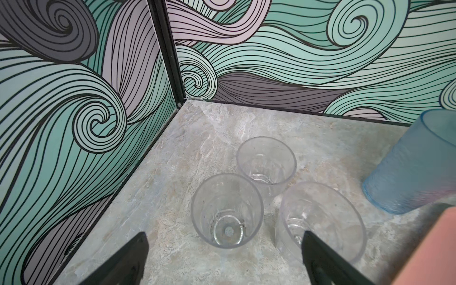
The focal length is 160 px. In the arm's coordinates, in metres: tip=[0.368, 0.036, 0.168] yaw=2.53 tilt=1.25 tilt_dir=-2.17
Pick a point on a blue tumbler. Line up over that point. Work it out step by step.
Blue tumbler: at (412, 178)
Spot straight below the gripper: (229, 279)
Gap right in the picture: about 0.244 m
Gap up in the picture: about 0.087 m
Picture right, in the arm's axes = (cos(yaw), sin(yaw)) = (cos(2.53), sin(2.53)) = (-0.819, 0.574)
Picture up, in the arm's axes = (-sin(yaw), cos(yaw)) = (-0.574, -0.819)
Move = gap right * picture right + gap up * picture up = 0.244 * (-0.819, 0.574) + 0.087 * (-0.574, -0.819) = (-0.250, 0.069) m
New position = tip + move = (0.368, 0.036) + (-0.250, 0.069) = (0.118, 0.105) m
Distance to move = sqrt((-0.250)^2 + 0.069^2) = 0.259 m
Lined up before the move (within 0.02 m)? 0.259 >= 0.02, so no
